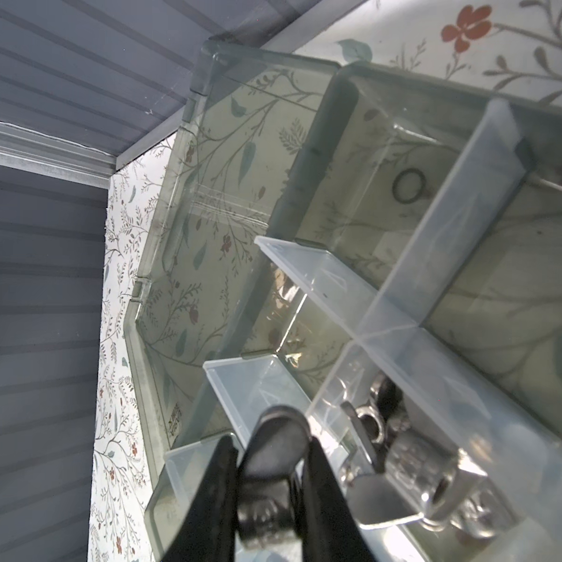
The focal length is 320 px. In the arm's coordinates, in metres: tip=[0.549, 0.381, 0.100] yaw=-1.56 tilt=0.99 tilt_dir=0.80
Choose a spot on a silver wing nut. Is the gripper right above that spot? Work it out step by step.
Silver wing nut: pixel (278, 438)
Spot straight below the gripper: (353, 421)
Offset right in the image: about 0.013 m (measured parallel to the ground, though from here the point appears left of the landing spot)
Offset up in the image: about 0.008 m (measured parallel to the ground, though from here the point appears below the landing spot)
Image right, in the arm's axes = (cos(yaw), sin(yaw)) = (cos(-1.56), sin(-1.56)) = (0.011, -1.000)
Image up, in the arm's axes = (-sin(yaw), cos(yaw)) = (1.000, 0.011)
Move = offset right * image right + offset up * image up = 0.013 * (0.011, -1.000) + 0.008 * (1.000, 0.011) = (0.008, -0.013) m
New position = tip + move = (0.549, 0.381) + (0.008, -0.013) = (0.557, 0.368) m
Distance to move = sqrt(0.008^2 + (-0.013)^2) = 0.015 m
Lined up (within 0.02 m)? 0.015 < 0.02, so yes
